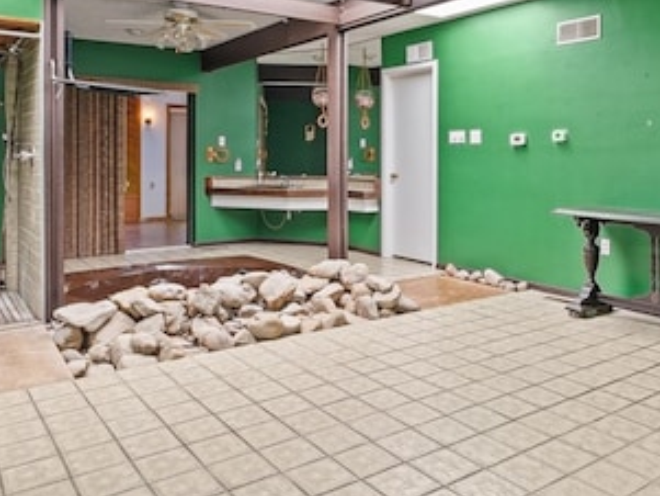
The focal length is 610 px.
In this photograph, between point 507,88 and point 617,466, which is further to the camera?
point 507,88

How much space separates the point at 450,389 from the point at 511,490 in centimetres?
96

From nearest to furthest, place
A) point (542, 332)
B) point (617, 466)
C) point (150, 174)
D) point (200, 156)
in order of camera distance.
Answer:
point (617, 466)
point (542, 332)
point (200, 156)
point (150, 174)

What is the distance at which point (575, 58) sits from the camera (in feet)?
16.1

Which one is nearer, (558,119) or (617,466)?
(617,466)

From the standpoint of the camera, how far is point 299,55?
27.1 feet

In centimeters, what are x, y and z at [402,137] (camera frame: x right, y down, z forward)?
(86, -132, 695)

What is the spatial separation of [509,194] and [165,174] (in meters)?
7.15

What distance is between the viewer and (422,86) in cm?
664

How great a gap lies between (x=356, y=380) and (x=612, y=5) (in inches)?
141

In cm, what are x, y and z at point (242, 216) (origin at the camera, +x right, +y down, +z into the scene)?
(-121, -48, 850)

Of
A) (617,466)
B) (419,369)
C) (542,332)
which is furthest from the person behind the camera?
(542,332)

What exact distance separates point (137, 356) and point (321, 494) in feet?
6.29

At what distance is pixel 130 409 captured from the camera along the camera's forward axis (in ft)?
9.94

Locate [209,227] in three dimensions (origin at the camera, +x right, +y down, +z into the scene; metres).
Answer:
(-1.60, -0.32, 8.20)

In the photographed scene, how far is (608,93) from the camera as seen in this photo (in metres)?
4.70

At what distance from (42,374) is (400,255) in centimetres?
448

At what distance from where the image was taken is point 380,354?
378 centimetres

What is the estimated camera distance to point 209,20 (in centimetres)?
584

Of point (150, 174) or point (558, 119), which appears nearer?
point (558, 119)

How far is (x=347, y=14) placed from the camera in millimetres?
5346

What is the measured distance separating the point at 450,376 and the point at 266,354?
3.74ft

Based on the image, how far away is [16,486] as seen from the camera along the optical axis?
92.7 inches
